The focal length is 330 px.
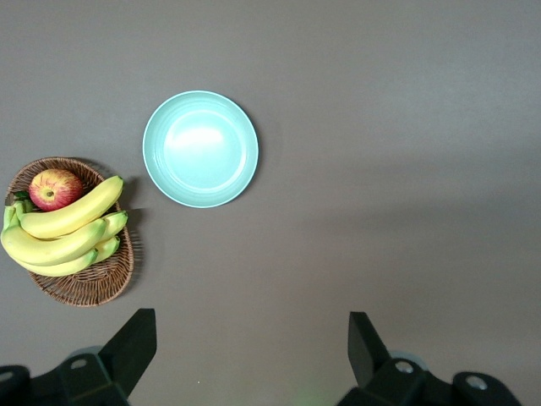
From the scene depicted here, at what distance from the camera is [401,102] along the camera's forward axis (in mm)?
565

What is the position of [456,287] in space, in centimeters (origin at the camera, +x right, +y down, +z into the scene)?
(35.3, 15.5, 62.7)

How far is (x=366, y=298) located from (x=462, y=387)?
1.858 feet

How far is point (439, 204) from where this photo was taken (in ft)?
1.962

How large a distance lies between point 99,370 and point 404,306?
633mm

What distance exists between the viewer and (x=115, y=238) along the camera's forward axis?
57.0 centimetres

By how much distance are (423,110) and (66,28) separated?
0.624 meters

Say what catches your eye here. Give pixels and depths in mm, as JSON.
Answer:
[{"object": "mint-green plate", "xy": [200, 149], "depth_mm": 577}, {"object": "wicker basket", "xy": [88, 283], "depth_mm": 621}]

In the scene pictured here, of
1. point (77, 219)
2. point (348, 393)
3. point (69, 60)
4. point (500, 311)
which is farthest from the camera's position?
point (500, 311)

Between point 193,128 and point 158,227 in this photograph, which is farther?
point 158,227

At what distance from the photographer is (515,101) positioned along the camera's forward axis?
565 millimetres

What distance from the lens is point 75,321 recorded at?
25.54 inches

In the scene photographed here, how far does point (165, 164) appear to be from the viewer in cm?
58.0

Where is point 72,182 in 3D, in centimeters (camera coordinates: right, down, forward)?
(-33.3, -4.0, 53.9)

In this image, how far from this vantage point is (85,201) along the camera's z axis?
20.76 inches

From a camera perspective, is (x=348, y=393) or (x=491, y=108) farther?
(x=491, y=108)

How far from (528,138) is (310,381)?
2.023ft

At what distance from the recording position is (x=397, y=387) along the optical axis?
0.312 feet
